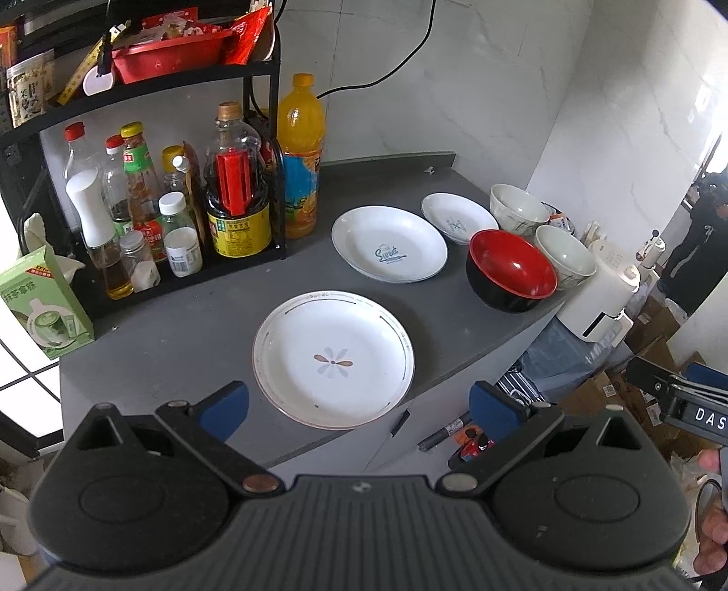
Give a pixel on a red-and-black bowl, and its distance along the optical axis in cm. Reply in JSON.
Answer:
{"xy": [511, 270], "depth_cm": 58.7}

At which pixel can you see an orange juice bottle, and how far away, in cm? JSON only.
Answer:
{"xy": [300, 154], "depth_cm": 47.2}

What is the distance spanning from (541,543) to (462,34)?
90.8 cm

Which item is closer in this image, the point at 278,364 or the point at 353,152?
the point at 278,364

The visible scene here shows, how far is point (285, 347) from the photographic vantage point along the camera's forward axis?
436 millimetres

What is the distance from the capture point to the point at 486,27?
596mm

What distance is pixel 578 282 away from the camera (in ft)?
1.91

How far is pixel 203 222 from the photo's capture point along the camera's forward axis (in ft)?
1.61

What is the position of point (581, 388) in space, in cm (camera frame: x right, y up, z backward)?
(71.8, -27.5, -90.4)

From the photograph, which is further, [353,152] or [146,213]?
[353,152]

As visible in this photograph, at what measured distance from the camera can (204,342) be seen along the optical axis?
43.4 cm

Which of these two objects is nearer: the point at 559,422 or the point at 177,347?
the point at 559,422

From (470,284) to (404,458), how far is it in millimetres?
825

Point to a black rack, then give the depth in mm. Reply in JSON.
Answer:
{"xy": [144, 86], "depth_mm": 271}

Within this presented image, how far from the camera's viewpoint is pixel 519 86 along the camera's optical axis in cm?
80.9

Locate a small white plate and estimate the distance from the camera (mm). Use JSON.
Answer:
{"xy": [457, 218], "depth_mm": 717}

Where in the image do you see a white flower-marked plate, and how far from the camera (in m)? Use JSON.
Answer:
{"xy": [333, 358], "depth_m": 0.440}

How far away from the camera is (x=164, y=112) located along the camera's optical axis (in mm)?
442

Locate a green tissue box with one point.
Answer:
(41, 299)

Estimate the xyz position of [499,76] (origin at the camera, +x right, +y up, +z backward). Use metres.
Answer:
(0.398, 0.645, -0.746)

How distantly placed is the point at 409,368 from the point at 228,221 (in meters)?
0.33

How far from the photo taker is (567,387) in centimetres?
92.4

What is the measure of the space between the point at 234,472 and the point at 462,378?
548 millimetres
